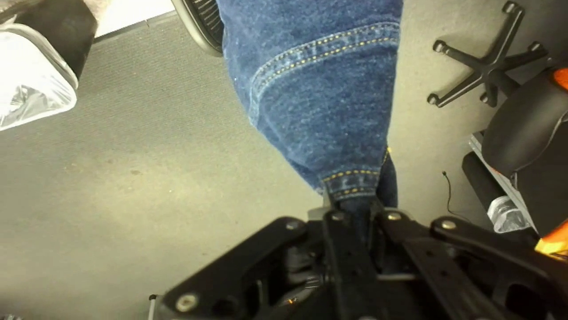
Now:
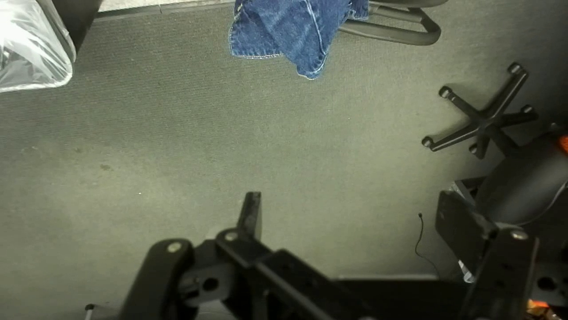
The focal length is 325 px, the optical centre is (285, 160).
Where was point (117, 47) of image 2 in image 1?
[120, 65]
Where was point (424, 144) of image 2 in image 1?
[429, 101]
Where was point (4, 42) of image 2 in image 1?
[21, 81]
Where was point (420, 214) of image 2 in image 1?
[443, 172]
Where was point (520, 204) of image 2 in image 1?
[520, 147]
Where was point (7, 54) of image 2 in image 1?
[25, 90]
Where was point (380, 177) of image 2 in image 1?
[392, 142]
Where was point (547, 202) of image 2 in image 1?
[546, 140]
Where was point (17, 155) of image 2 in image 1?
[62, 173]
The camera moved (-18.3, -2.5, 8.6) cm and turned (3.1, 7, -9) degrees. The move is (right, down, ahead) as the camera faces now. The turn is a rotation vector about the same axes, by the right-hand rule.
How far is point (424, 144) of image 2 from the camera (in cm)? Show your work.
Match in image 1: (429, 101)
Lens distortion: small
Corrected for the turn = (429, 101) rotated by (-3.1, -7, 9) degrees = (389, 140)
Parallax in x = 389 - 424 = -35 px
Pixels from centre = 389 - 285 = 104 px
Depth = (focal length · move right - pixels from centre · move ahead) / parallax = (325 · (-18.3) - 104 · 8.6) / (-35) = (-5947.5 - 894.4) / (-35) = -6841.9 / (-35) = 195.5 cm
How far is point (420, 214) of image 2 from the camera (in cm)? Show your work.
Match in image 1: (443, 172)
Lens distortion: small
Corrected for the turn = (443, 172) rotated by (-3.1, -7, 9) degrees = (392, 209)
Parallax in x = 392 - 420 = -28 px
Pixels from centre = 392 - 285 = 107 px
Depth = (focal length · move right - pixels from centre · move ahead) / parallax = (325 · (-18.3) - 107 · 8.6) / (-28) = (-5947.5 - 920.2) / (-28) = -6867.7 / (-28) = 245.3 cm
